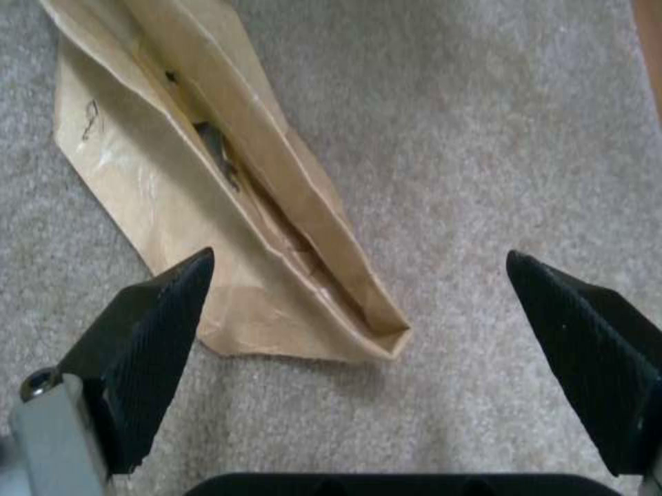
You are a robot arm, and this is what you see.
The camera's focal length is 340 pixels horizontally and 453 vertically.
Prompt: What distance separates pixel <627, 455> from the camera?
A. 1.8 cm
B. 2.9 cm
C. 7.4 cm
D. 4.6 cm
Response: C

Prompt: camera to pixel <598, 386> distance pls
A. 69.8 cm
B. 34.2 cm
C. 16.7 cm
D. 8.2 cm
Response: D

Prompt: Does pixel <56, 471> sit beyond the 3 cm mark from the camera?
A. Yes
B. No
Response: A

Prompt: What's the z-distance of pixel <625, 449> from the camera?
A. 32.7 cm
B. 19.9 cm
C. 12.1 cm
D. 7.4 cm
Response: D

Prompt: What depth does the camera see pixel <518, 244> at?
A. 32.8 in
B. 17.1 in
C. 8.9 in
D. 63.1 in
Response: C

